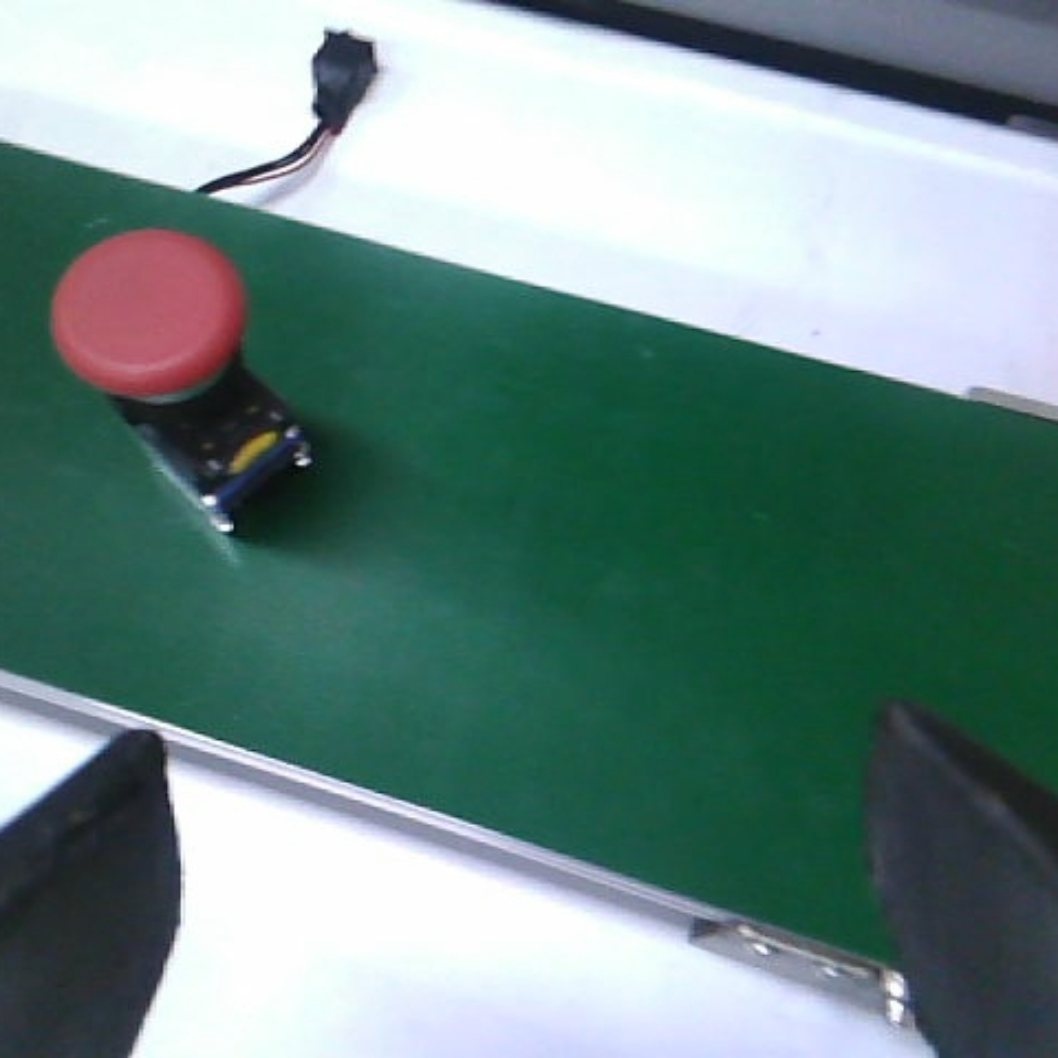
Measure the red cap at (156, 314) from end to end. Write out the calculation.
Actual span ≈ 3.7 cm
Endpoints: (51, 314), (243, 314)
Apparent span = 243 − 51 = 192 px
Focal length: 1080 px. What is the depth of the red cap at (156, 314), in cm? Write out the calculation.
Depth = focal length × actual span ÷ apparent span = 1080 × 3.7 ÷ 192 = 20.8 cm
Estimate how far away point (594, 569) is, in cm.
27.6
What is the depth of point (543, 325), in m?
0.304
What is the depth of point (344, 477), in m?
0.284
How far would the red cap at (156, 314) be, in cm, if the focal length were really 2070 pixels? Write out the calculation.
Depth = focal length × actual span ÷ apparent span = 2070 × 3.7 ÷ 192 = 39.9 cm
